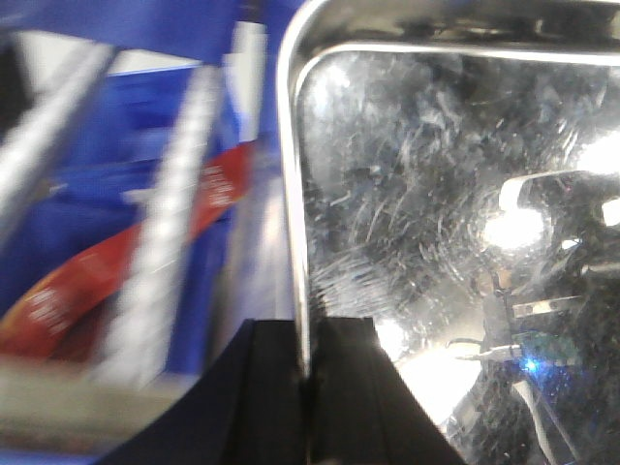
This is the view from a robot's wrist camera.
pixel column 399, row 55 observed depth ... 17.4 centimetres
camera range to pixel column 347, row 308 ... 16.5 centimetres
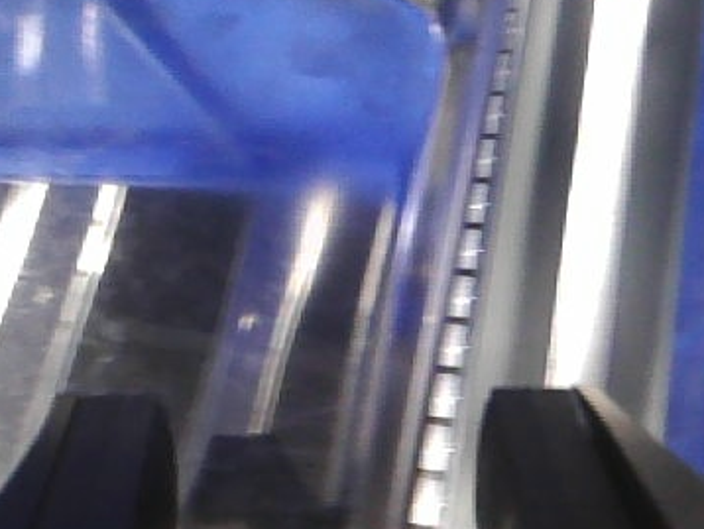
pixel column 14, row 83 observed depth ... 23.1 centimetres
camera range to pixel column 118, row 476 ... 10.0 centimetres
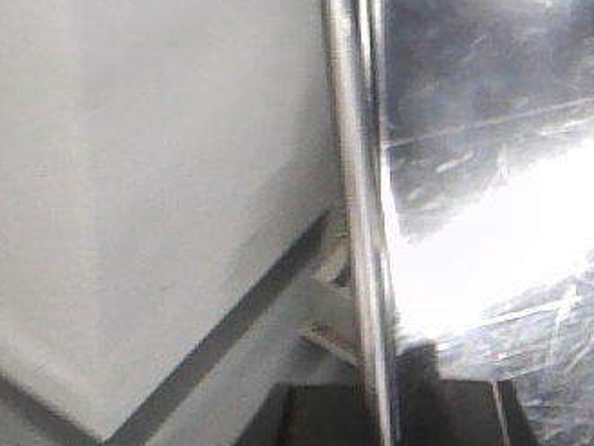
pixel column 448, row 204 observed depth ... 14.5 centimetres
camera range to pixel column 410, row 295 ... 14.3 centimetres
